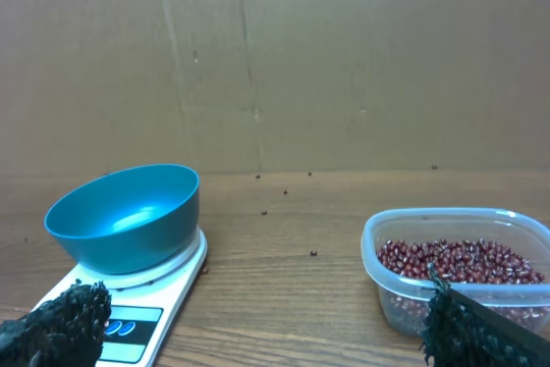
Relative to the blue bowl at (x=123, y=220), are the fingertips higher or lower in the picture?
Lower
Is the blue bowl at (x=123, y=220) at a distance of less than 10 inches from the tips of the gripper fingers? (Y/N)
N
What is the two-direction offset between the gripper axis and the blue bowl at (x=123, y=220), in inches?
7.8 inches to the left, 6.2 inches down
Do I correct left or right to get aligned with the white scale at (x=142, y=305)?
Left
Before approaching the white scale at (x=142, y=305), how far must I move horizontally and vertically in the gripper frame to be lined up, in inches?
5.1 inches to the left, 7.0 inches down
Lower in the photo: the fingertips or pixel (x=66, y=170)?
The fingertips
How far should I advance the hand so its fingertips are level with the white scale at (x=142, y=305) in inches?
6.9 inches
